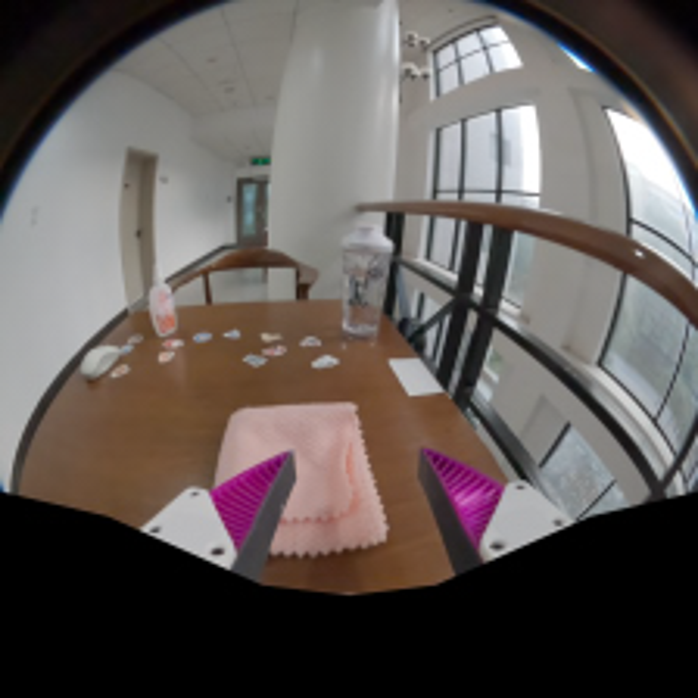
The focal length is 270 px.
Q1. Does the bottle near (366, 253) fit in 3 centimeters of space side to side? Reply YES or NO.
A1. NO.

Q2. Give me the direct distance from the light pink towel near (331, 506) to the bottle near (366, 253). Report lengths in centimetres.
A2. Somewhere around 36.9 centimeters.

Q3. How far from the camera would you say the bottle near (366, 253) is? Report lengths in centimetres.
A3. It's 43.0 centimeters away.

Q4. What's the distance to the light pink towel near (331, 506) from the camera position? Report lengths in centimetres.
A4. The depth is 20.1 centimeters.

